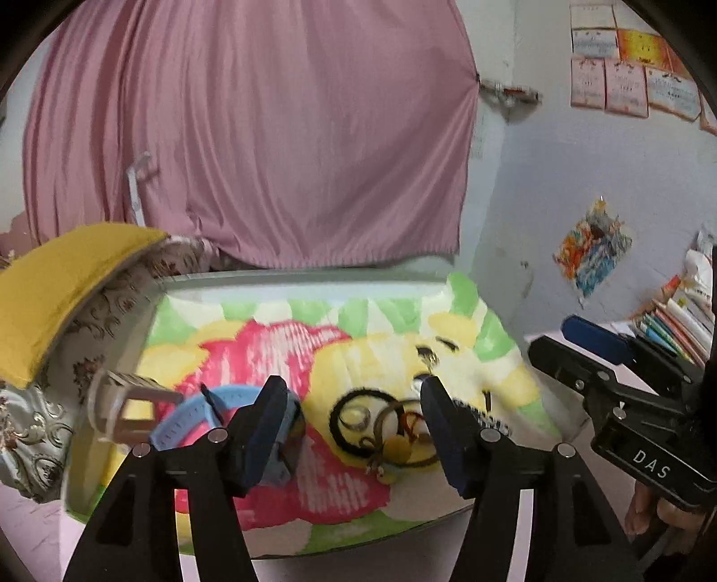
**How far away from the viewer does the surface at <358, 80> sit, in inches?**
32.0in.

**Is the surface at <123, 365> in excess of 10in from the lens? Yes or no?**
No.

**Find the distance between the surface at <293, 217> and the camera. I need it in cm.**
114.2cm.

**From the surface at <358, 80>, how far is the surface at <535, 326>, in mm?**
1304mm.

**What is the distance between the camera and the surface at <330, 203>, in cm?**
112.9cm.

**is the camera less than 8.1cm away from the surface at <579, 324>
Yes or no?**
No.

